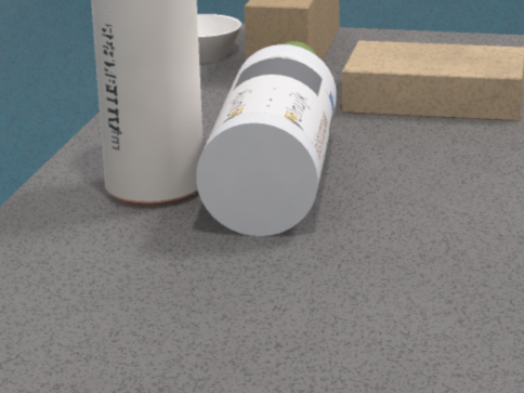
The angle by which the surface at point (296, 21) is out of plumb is 0 deg.
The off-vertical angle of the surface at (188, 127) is 0 deg.
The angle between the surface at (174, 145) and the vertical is 0 deg.
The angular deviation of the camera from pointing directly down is 67 deg.
